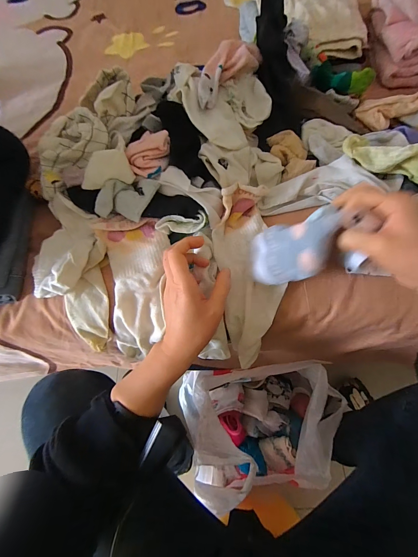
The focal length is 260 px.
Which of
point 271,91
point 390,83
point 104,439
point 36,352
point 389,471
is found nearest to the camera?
point 104,439

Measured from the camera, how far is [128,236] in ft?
1.202

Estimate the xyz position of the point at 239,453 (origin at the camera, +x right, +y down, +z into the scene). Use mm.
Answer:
(53, 305, 461)

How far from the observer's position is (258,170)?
1.297 ft

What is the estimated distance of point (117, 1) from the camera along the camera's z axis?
71.8cm

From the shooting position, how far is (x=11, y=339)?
1.270ft

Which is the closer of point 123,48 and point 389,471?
point 389,471

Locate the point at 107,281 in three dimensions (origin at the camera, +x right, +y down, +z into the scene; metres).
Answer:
(-0.143, 0.004, 0.370)

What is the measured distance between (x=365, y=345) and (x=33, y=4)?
118.4 cm

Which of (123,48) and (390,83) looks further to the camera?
(123,48)

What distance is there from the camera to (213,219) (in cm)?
35.7

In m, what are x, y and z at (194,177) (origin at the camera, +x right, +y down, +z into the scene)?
(-0.020, -0.141, 0.368)

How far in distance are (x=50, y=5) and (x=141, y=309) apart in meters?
0.950

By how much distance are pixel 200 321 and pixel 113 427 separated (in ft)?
0.493

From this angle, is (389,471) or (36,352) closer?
(389,471)

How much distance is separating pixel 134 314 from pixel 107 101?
29.6 cm

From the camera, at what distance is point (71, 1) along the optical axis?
735 millimetres

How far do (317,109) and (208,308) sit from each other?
14.36 inches

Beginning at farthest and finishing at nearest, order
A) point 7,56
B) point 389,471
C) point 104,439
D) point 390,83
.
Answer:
point 7,56
point 390,83
point 389,471
point 104,439

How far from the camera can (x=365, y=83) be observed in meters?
0.419

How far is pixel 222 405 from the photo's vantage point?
631 millimetres

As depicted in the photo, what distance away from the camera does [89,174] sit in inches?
13.64

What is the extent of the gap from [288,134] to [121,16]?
646mm
